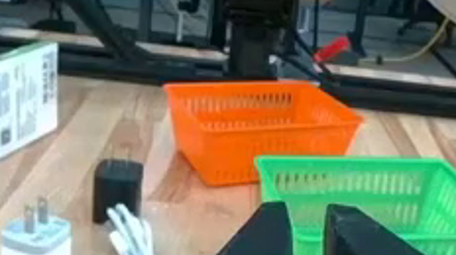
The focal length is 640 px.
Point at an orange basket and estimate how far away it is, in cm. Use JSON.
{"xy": [215, 138], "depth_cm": 51.7}
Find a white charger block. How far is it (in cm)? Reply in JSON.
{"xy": [36, 246], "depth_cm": 36.1}
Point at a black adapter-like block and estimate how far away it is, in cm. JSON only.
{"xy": [118, 173], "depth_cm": 45.5}
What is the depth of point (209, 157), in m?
0.526
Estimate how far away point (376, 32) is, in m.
3.868
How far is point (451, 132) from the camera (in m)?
0.731
